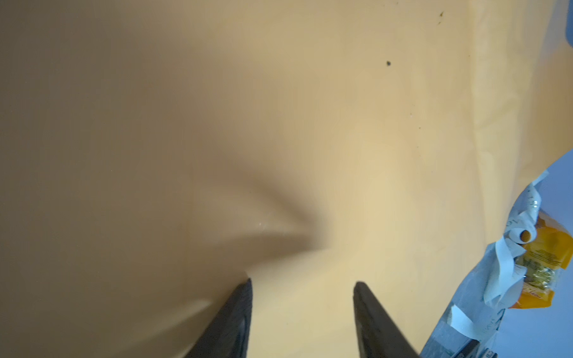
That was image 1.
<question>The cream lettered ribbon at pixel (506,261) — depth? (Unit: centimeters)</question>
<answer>32.3 cm.</answer>
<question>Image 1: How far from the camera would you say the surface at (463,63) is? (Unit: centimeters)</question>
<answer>14.1 cm.</answer>
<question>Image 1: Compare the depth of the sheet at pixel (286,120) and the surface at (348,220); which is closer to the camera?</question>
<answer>The sheet at pixel (286,120).</answer>
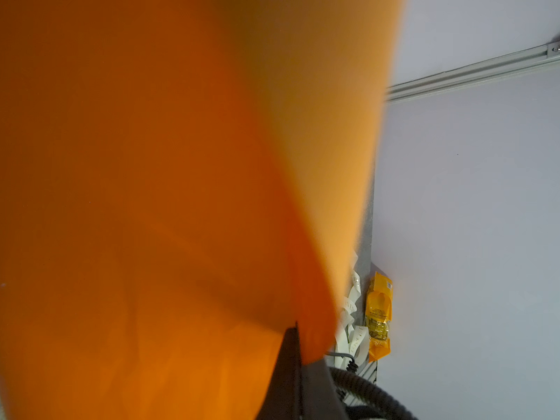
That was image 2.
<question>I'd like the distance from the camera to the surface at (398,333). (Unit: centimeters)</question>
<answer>67.0 cm.</answer>
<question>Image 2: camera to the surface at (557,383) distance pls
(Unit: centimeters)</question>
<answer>46.9 cm.</answer>
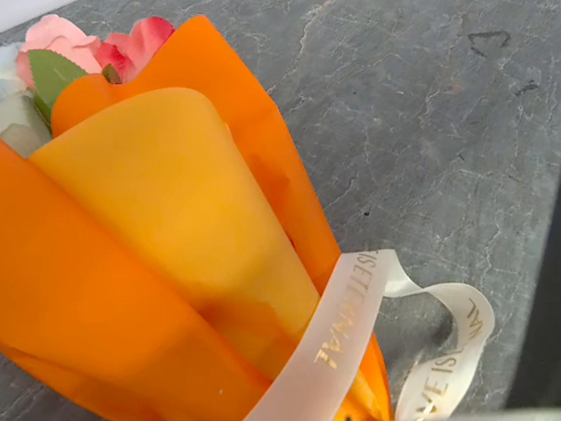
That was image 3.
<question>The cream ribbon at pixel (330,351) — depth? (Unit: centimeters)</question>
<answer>20.1 cm.</answer>
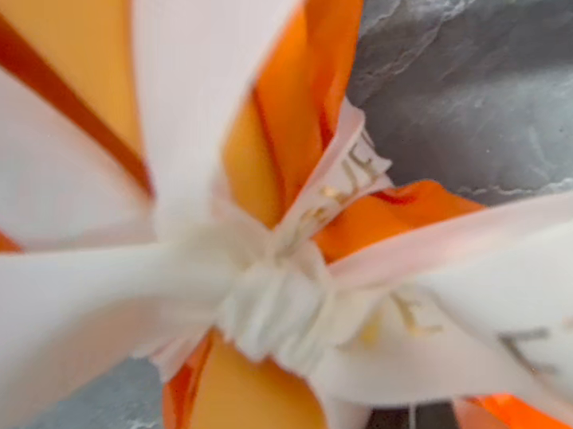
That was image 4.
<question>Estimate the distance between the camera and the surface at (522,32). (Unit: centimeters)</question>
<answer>11.9 cm.</answer>
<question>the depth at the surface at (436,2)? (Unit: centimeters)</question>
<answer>12.0 cm.</answer>
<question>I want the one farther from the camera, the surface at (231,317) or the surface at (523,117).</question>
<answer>The surface at (523,117).</answer>
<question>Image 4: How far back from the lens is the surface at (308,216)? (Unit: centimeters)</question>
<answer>8.7 cm.</answer>
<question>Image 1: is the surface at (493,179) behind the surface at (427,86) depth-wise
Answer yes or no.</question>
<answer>Yes.</answer>
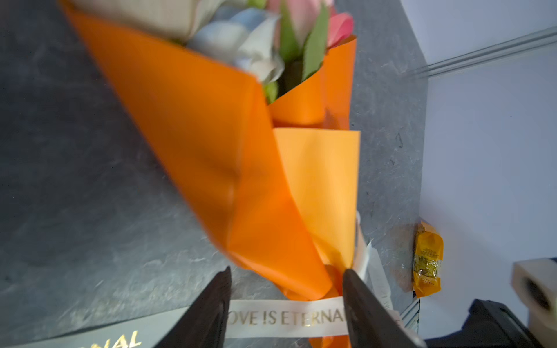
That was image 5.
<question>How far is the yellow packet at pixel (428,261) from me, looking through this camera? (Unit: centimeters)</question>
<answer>54.3 cm.</answer>
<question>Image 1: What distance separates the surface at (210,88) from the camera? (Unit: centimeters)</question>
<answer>7.1 cm.</answer>
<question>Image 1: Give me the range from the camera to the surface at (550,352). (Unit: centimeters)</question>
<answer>46.0 cm.</answer>
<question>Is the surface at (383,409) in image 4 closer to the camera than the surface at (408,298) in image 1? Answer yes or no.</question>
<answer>Yes.</answer>
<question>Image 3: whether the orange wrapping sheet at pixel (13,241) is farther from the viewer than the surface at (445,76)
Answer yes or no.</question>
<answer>No.</answer>
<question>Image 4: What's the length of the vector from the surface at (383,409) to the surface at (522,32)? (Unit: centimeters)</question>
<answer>8.6 cm.</answer>
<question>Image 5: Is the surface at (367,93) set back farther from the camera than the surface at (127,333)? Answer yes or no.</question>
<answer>Yes.</answer>
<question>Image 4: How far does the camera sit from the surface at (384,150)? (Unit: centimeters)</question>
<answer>13.1 cm.</answer>
